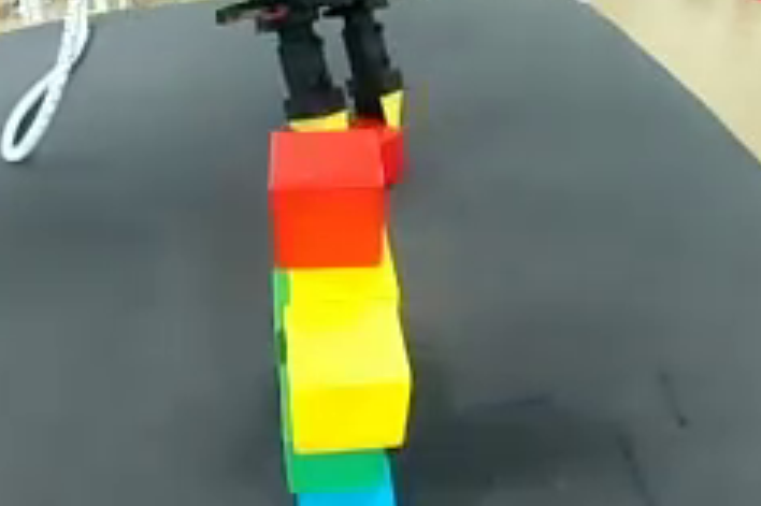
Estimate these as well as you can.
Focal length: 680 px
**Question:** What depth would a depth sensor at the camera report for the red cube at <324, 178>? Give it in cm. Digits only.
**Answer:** 17.7

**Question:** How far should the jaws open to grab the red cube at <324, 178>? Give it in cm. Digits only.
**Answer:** 3.0

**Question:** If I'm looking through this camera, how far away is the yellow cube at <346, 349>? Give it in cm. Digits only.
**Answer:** 17.5

